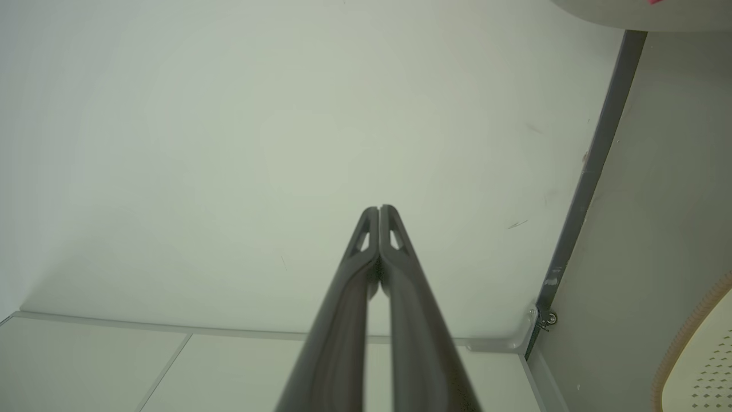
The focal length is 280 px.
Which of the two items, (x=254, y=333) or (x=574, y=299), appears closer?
(x=574, y=299)

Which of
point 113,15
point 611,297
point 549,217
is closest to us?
point 113,15

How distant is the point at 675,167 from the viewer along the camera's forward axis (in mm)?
523

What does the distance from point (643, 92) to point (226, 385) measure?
1373mm

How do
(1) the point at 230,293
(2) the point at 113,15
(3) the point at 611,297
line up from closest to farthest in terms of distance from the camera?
(2) the point at 113,15
(3) the point at 611,297
(1) the point at 230,293

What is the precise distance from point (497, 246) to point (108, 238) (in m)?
1.26

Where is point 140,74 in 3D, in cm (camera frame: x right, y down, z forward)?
(-52.6, -35.8, 63.5)

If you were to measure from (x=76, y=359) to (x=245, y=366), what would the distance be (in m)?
0.63

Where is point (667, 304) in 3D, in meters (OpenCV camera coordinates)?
(0.613, 0.158, 0.539)

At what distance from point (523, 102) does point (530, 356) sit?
35.17 inches

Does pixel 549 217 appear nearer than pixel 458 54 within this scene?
No

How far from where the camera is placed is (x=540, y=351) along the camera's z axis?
3.361 ft

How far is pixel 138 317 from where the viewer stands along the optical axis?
1.13 meters

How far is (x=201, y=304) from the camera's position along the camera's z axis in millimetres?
1041

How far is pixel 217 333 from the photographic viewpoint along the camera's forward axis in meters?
1.08

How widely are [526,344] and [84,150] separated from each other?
152.0 centimetres

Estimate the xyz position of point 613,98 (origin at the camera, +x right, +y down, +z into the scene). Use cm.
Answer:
(57.3, -29.8, 62.6)

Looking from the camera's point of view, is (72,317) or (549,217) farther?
(72,317)

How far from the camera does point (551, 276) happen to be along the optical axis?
909 mm

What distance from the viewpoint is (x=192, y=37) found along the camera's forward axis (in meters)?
0.59

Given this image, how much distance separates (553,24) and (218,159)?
2.750ft

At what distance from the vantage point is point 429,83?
0.63m

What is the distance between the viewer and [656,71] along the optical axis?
0.55 meters
